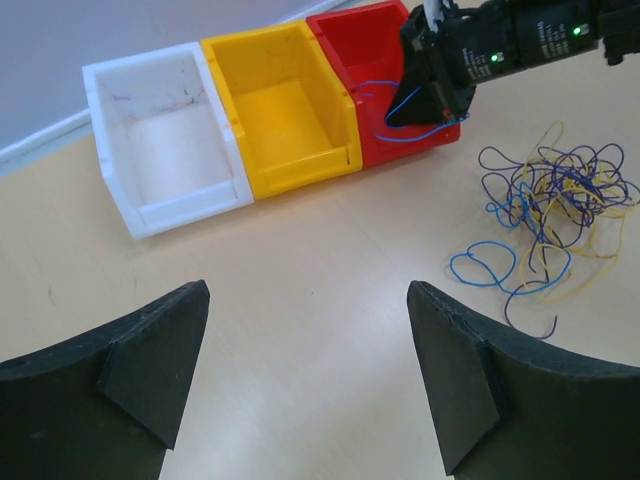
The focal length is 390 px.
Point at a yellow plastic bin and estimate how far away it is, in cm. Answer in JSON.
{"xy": [290, 107], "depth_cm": 47.5}
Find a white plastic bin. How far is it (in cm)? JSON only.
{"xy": [172, 167], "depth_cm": 43.2}
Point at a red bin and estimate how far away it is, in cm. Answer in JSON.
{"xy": [358, 39], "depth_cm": 47.1}
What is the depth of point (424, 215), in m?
0.425
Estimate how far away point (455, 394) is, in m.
0.102
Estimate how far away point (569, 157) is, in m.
0.468
